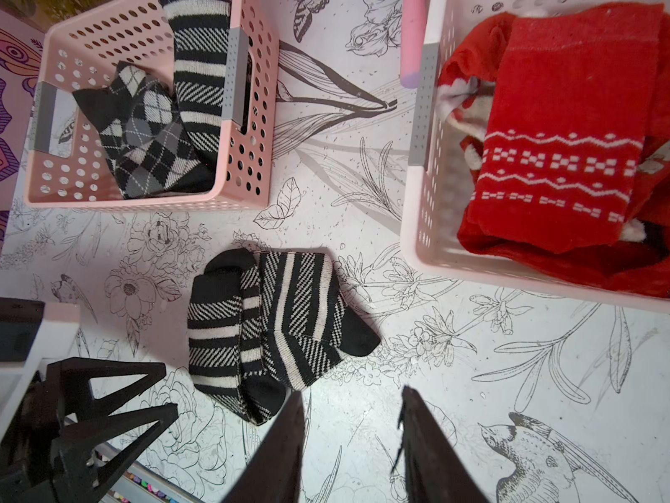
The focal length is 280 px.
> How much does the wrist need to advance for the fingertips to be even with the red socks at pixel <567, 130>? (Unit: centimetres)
11.5cm.
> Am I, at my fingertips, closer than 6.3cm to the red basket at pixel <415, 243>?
No.
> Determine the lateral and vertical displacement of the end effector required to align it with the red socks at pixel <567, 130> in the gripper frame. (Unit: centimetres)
12.5cm right; 7.0cm up.
